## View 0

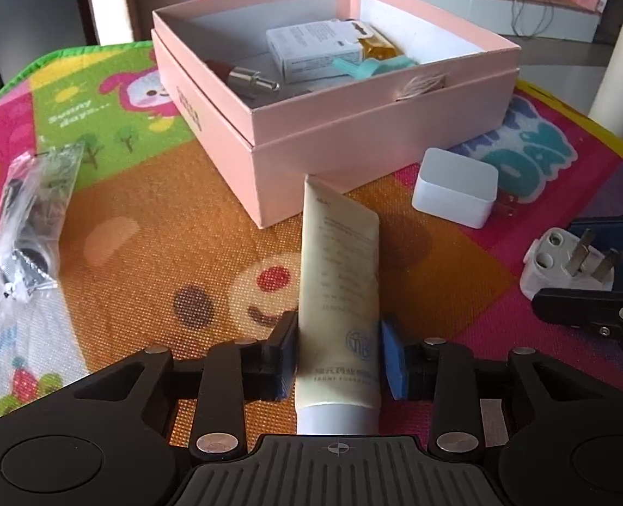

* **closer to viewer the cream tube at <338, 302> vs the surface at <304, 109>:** the cream tube at <338, 302>
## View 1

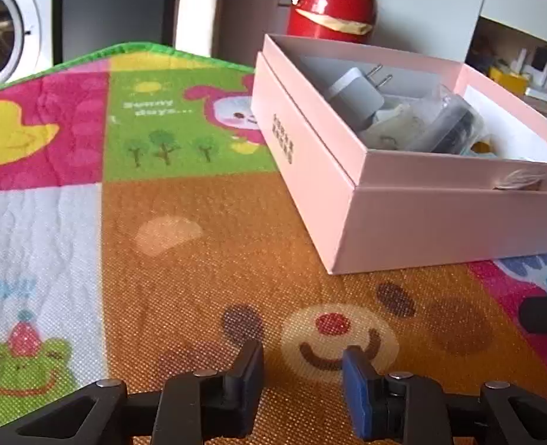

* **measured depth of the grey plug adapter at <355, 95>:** 33.3cm
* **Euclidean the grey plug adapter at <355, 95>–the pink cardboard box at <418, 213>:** 16.3cm
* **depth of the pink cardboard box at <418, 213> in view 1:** 20.1cm
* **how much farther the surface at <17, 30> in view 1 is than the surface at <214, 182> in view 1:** 80.3cm
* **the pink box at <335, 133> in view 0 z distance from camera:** 18.7cm
